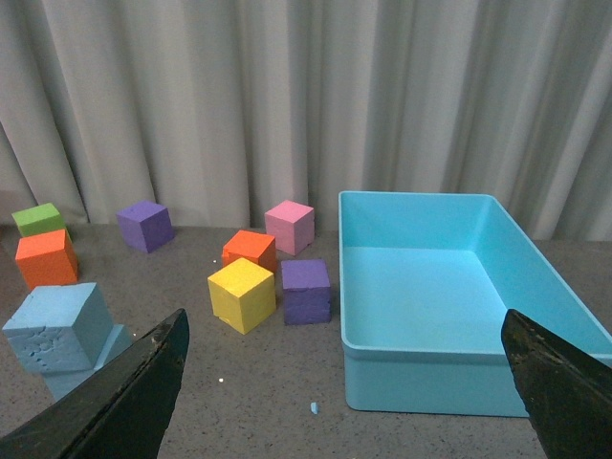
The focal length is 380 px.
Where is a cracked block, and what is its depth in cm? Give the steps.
Position in the image: (58, 330)
Edges: (54, 286), (61, 371)
Span in the image = √((61 − 54)² + (371 − 286)²) = 85 px
Actual span ≈ 7.9 cm
Distance = focal length × actual span / span in the image = 380 × 7.9 / 85 = 35.3 cm
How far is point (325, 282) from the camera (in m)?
0.467
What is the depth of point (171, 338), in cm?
8.7
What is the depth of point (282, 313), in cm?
50.5
